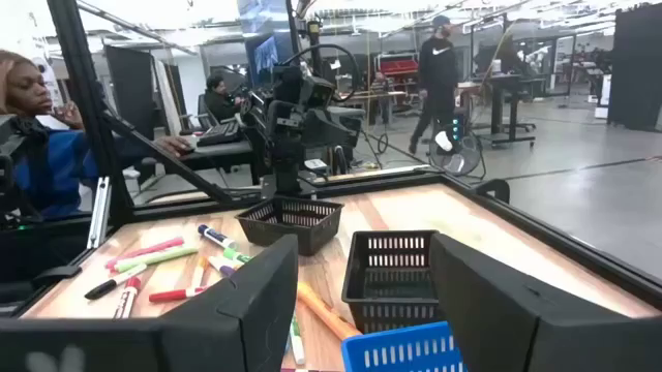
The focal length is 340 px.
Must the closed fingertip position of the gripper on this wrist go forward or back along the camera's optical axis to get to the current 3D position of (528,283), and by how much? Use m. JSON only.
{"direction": "back", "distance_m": 0.039}

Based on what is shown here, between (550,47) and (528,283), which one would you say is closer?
(528,283)

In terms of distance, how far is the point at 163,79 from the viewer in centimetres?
337.6

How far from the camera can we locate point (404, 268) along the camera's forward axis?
1.487ft

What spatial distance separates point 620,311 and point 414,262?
0.219 metres

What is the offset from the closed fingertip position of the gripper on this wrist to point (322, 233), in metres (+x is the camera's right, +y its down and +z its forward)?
(-0.027, 0.052, 0.430)

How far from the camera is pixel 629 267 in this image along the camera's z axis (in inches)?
15.52

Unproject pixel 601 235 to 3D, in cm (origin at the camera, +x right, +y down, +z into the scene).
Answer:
(175.2, 30.1, 216.2)

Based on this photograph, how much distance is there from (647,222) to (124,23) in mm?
4651

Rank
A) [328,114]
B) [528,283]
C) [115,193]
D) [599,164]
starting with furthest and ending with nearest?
[599,164] → [115,193] → [328,114] → [528,283]

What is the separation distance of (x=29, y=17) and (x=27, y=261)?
3.741 m

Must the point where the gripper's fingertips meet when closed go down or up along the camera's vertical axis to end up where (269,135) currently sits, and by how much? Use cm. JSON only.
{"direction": "up", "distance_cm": 10.2}

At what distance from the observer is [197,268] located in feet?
1.614

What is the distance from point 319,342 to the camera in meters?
0.341

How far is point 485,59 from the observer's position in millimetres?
3713

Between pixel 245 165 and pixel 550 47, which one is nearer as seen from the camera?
pixel 245 165

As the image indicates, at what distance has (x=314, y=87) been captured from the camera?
22.48 inches

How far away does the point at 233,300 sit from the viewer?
0.065 m

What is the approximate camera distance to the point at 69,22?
586 millimetres

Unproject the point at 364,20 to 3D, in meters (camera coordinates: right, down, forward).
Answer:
(0.332, -1.740, 3.442)

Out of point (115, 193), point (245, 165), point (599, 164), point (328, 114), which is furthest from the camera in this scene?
point (599, 164)

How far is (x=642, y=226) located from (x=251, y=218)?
2.739 meters

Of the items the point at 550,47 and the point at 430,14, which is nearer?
the point at 430,14

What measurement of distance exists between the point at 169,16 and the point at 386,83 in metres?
2.322

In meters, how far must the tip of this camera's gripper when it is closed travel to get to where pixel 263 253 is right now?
0.035

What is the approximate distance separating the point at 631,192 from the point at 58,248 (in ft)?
12.005

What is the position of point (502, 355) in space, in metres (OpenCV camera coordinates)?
(0.035, 0.035, 0.069)
